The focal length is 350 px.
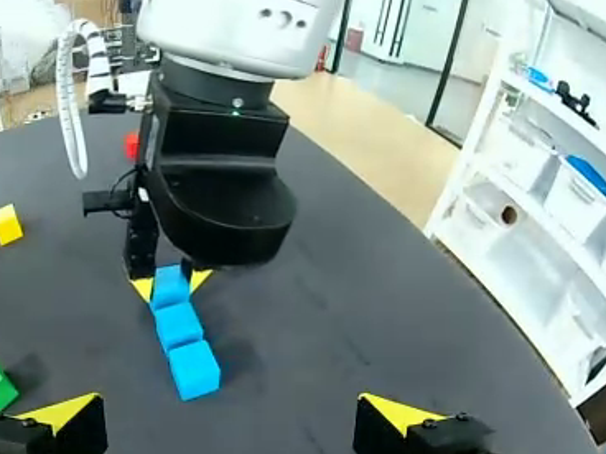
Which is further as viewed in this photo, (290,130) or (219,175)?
(290,130)

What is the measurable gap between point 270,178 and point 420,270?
274 millimetres

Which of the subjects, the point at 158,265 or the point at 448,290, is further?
the point at 448,290

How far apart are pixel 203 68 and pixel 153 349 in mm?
214

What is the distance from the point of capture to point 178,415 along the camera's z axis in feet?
0.69

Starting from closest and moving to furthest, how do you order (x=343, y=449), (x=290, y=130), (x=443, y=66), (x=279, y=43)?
(x=279, y=43)
(x=343, y=449)
(x=290, y=130)
(x=443, y=66)

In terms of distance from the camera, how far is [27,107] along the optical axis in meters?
2.47

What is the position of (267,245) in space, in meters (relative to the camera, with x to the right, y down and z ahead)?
(-0.017, 0.009, 0.169)

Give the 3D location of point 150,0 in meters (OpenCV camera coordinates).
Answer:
(-0.064, -0.111, 0.128)

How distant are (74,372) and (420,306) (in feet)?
1.11

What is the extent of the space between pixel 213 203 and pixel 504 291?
1.51 m

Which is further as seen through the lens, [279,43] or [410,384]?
[410,384]

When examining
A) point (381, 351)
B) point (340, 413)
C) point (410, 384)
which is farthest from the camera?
point (381, 351)

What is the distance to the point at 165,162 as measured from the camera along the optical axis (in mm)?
160

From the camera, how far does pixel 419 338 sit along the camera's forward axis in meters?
0.32

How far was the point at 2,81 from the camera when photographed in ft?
8.16

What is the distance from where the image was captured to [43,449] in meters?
0.05

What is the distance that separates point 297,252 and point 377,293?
3.81 inches

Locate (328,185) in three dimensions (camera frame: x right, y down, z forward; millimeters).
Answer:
(37, -61, 501)

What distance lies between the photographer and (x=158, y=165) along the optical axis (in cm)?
16.0

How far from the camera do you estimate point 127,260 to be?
228 mm

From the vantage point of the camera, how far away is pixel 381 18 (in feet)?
11.08

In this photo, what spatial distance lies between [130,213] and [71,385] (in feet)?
0.47
